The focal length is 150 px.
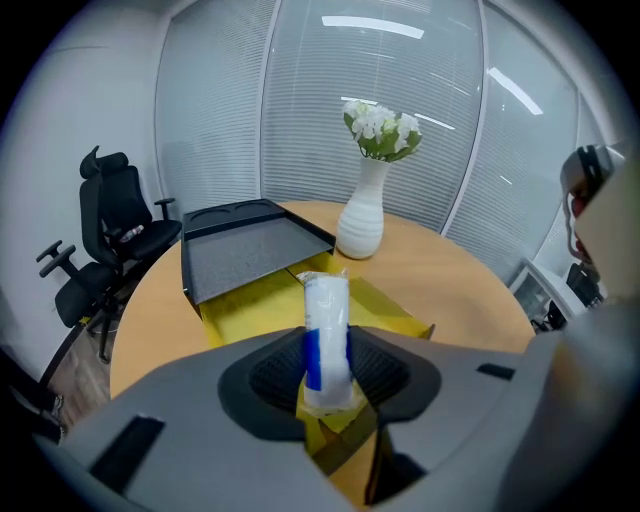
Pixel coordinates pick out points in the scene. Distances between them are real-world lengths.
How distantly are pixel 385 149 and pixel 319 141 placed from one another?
58.8cm

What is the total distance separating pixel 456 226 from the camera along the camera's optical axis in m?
0.692

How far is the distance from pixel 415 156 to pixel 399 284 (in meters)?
0.668

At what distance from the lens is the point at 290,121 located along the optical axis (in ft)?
1.924

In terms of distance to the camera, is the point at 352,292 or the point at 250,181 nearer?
the point at 352,292

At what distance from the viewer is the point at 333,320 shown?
0.093 metres

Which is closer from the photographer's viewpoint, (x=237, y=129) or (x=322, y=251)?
(x=322, y=251)

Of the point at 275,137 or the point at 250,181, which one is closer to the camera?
the point at 275,137

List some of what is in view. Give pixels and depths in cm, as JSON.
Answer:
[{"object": "packet", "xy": [326, 329], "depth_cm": 9.3}]

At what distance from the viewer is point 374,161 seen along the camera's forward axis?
22.8 cm

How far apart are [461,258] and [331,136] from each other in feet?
2.492

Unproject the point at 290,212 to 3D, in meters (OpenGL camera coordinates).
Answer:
(-0.063, 0.087, -0.297)

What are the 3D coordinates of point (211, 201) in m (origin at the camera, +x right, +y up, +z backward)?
(-0.787, 0.384, -0.907)

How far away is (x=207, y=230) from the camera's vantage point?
217 mm

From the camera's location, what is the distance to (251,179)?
783 millimetres

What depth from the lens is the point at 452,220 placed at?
68.1 cm

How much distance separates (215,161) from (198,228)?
890mm

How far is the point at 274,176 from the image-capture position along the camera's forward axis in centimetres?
75.9
